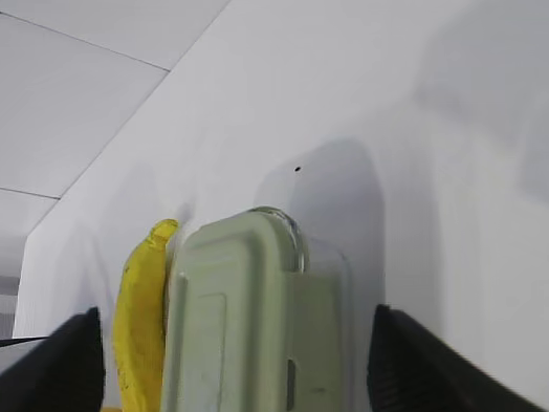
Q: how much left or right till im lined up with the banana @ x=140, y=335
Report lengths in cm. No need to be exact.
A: Left 7 centimetres.
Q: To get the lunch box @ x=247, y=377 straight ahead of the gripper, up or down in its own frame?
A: Down.
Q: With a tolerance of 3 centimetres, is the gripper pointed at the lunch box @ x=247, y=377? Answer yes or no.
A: No.
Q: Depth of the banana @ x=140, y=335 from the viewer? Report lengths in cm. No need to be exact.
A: 39 centimetres.
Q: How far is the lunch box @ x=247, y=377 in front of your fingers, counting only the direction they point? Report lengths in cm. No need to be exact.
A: 6 centimetres.
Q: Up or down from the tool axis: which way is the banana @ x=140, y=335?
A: Down.
